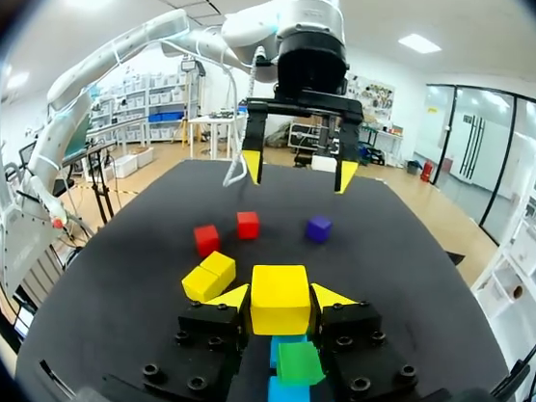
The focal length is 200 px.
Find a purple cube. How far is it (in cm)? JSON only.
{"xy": [318, 227], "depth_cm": 31.4}
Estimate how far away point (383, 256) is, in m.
0.306
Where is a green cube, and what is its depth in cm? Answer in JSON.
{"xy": [299, 368], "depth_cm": 10.5}
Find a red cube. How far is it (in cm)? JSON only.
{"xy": [248, 222], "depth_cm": 29.8}
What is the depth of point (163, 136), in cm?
366.7
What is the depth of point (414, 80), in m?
3.247
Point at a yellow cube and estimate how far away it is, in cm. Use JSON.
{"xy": [280, 310], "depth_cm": 9.0}
